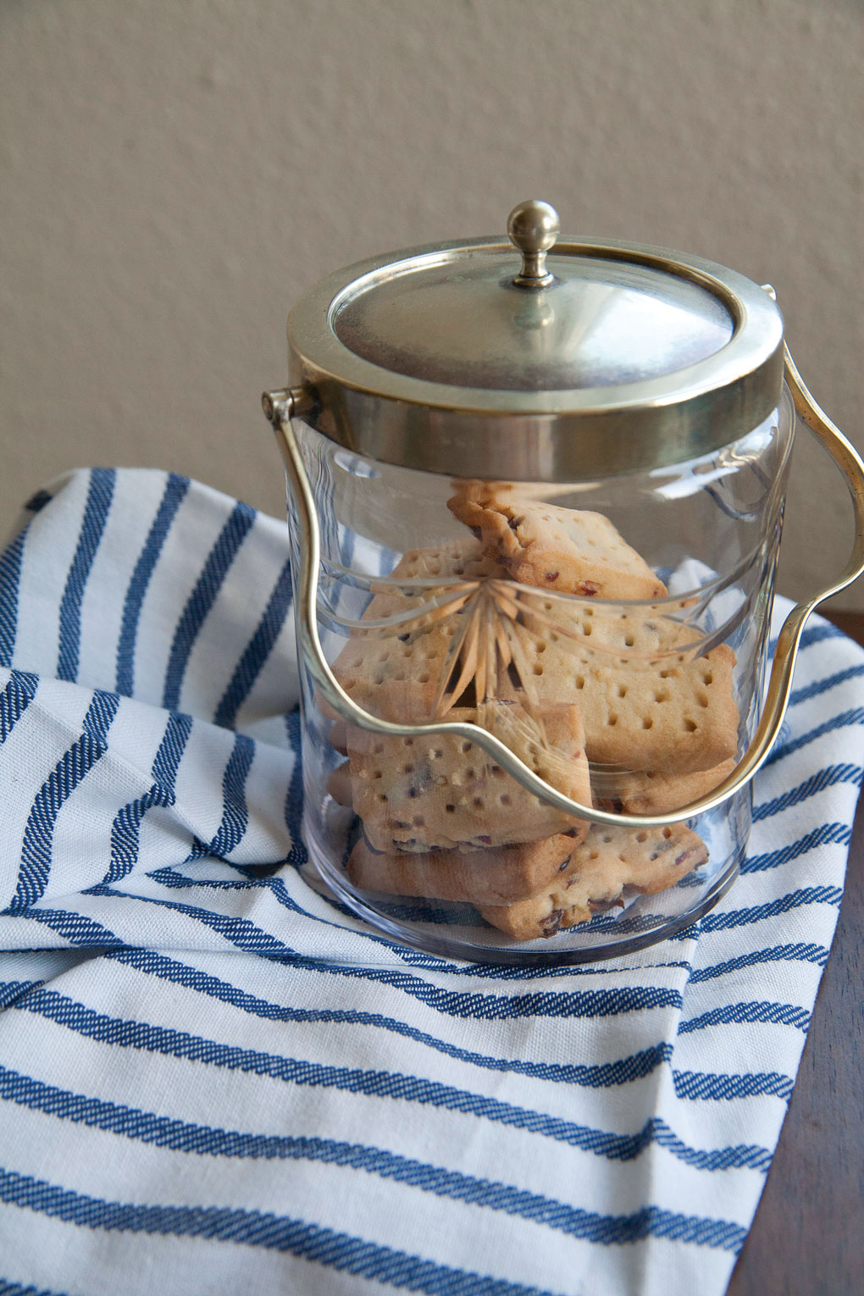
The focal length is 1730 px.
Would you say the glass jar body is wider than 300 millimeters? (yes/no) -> No.
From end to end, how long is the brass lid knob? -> 24 millimeters.
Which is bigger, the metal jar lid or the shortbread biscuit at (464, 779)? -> The metal jar lid.
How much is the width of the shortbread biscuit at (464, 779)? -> 39 millimeters.
